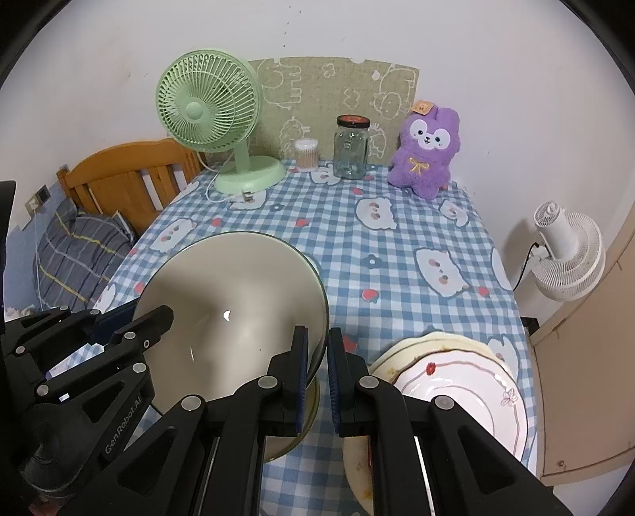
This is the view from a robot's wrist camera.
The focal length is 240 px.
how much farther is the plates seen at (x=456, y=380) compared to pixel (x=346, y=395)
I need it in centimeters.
13.4

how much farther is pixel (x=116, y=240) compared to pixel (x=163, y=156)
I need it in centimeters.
13.7

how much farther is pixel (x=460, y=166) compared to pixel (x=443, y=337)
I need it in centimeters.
28.0

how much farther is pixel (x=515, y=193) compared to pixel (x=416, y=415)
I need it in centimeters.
45.4

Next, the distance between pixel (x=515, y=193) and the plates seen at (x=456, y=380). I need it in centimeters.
64.7

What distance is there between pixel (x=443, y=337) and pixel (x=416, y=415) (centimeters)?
20.6

